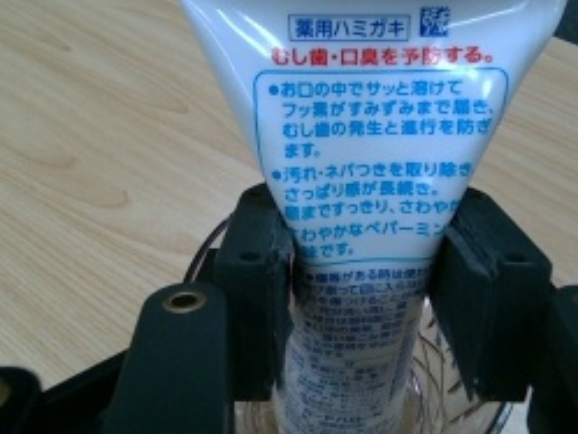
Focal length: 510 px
What's the distance from my viewpoint to the upright toothpaste tube near column 367, row 158?
3.2in
What distance separates the point at column 135, row 288 from the camera?
9.1in
Identify whichever of the point at column 358, row 323 and the point at column 26, row 191 lies farther from the camera.
the point at column 26, row 191
Tell me the distance between the camera and the point at column 446, row 66.
3.0in
